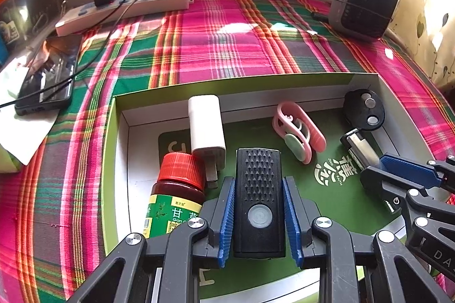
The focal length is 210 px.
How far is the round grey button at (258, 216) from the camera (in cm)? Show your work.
Actual size ≈ 1.3 cm
Edges: (247, 216), (272, 216)
Apparent size = 272 − 247 = 25 px
Distance from the camera = focal length × actual size / apparent size = 210 × 1.3 / 25 = 10.9 cm
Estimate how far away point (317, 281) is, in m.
0.102
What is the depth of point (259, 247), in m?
0.094
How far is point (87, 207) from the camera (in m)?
0.103
